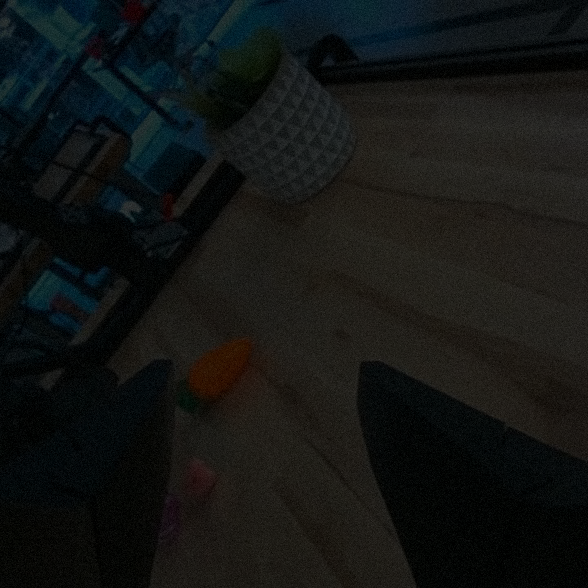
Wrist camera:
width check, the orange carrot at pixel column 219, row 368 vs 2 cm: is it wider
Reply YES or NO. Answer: YES
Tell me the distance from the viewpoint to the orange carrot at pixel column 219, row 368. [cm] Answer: roughly 51.2 cm
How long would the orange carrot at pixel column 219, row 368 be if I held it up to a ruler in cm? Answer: roughly 7.4 cm
